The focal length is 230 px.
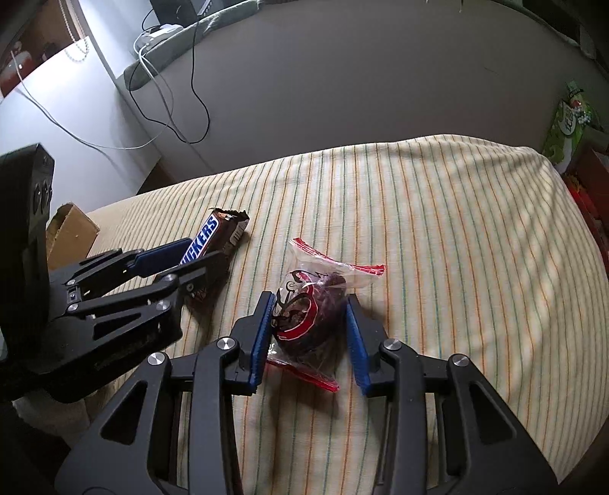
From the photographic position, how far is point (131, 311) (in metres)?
0.081

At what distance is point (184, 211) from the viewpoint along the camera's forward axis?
21.0cm

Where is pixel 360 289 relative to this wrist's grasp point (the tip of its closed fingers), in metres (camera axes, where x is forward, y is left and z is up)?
(0.000, -0.030, 0.009)

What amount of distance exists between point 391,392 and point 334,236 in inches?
4.15

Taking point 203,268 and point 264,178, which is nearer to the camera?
point 203,268

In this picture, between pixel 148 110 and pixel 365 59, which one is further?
pixel 148 110

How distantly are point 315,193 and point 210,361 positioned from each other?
0.454ft

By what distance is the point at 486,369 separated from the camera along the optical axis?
0.083m

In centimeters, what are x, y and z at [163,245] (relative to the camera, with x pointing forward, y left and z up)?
(15.2, 10.6, -0.4)

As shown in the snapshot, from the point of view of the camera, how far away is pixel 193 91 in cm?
43.3

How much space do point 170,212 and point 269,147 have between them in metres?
0.417

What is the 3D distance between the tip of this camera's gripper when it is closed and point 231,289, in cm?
5.5

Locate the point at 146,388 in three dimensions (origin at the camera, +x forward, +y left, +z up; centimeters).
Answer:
(5.0, 5.0, -4.6)

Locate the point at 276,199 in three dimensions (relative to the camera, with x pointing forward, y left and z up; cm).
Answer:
(18.3, 2.4, 3.2)

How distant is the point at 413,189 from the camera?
155mm

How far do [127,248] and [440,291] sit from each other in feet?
0.963

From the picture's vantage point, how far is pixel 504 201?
128 mm

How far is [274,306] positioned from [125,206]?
0.978 ft

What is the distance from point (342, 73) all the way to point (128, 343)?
0.516 meters

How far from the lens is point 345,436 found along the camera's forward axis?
0.086m

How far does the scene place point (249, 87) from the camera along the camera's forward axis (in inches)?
16.88

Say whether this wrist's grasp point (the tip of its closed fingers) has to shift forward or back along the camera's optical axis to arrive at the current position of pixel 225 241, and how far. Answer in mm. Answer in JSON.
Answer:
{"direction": "forward", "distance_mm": 30}

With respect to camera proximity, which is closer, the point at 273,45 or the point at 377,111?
the point at 273,45

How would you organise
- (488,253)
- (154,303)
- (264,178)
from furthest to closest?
(264,178) > (488,253) > (154,303)

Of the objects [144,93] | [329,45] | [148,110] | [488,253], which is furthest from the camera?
[148,110]

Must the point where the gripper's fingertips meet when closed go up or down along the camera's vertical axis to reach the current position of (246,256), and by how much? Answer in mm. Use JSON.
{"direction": "up", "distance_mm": 26}

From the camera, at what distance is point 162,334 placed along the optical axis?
0.267ft
